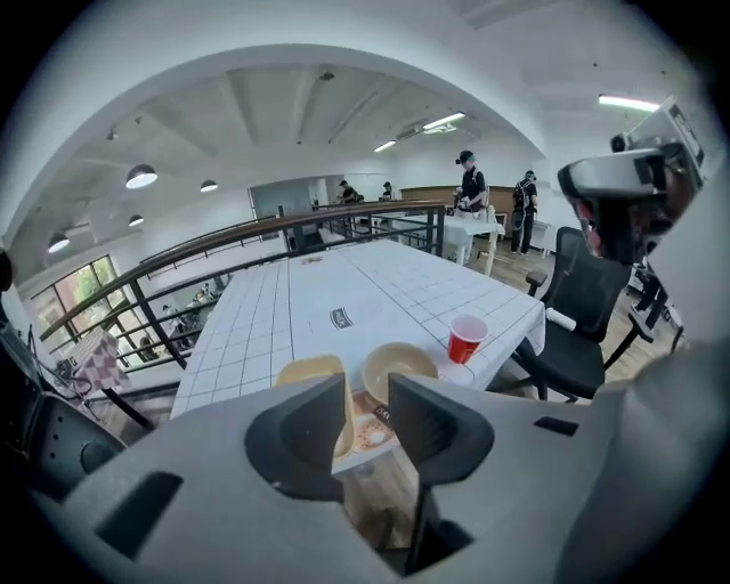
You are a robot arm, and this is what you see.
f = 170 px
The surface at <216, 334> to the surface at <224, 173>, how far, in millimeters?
6152
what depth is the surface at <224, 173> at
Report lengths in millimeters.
3743
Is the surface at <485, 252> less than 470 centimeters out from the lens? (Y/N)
Y.
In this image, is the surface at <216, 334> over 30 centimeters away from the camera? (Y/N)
Y.
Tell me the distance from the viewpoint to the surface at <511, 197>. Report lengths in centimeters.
315.6
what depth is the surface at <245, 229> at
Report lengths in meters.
0.899
